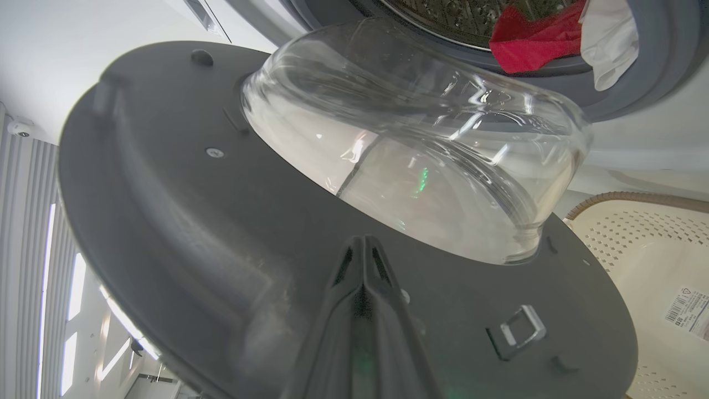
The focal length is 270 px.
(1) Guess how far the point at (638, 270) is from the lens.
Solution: 0.383 m
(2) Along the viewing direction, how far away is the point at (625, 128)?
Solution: 0.251 m
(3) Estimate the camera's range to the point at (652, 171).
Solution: 0.283 m
